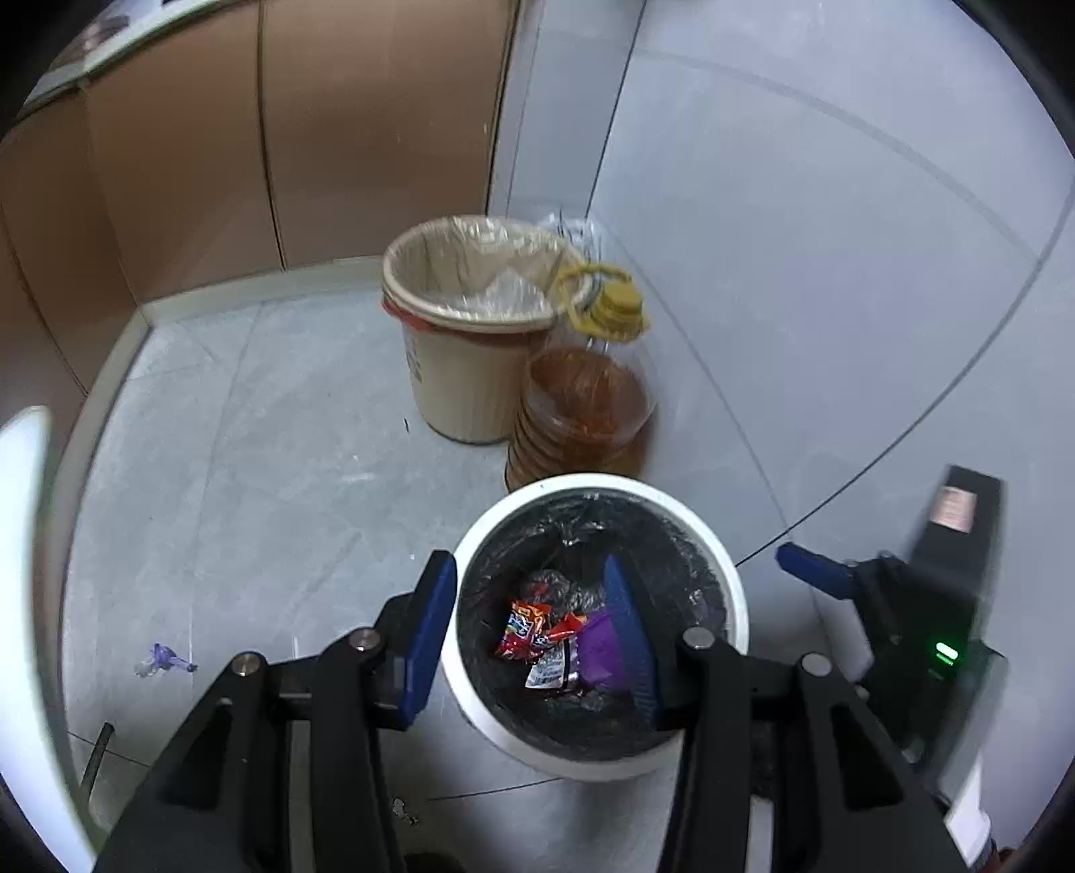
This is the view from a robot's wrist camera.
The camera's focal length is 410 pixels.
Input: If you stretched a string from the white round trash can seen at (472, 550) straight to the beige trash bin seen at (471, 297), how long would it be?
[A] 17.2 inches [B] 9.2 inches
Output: [A]
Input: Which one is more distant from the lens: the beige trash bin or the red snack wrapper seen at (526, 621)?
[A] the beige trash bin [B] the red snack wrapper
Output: [A]
